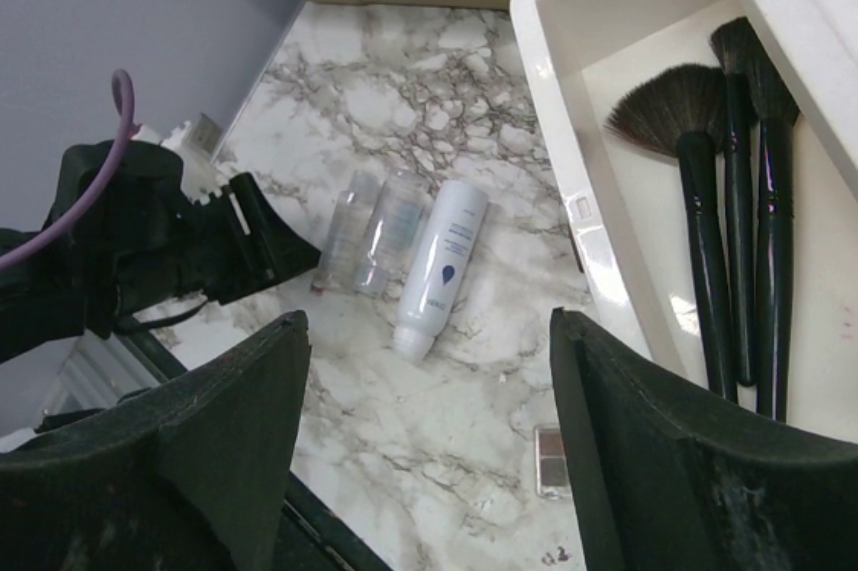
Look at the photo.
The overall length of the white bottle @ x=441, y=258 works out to 0.15 metres.
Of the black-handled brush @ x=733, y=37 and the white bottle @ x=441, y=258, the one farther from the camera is the white bottle.
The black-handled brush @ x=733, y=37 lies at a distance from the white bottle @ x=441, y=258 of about 0.28 metres.
